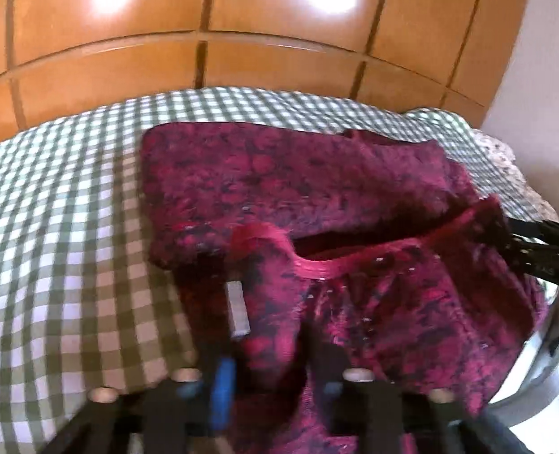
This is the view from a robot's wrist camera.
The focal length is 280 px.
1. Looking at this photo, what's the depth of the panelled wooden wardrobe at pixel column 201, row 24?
41.6 cm
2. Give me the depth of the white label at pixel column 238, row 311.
9.5 cm
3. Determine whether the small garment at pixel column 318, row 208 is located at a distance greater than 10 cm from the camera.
yes
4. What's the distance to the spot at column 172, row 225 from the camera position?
17.5 cm
